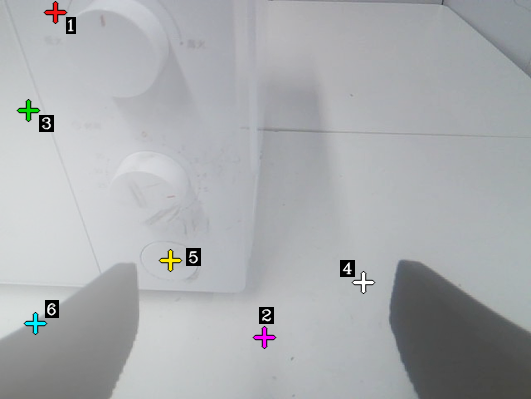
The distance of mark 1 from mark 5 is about 5.8 inches.
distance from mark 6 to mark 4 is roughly 10.2 inches
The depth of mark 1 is 6.7 inches.
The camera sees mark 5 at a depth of 10.1 inches.
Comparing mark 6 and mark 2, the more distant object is mark 2.
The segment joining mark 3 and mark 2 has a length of 7.4 inches.
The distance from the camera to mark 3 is 7.8 inches.
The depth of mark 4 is 12.2 inches.
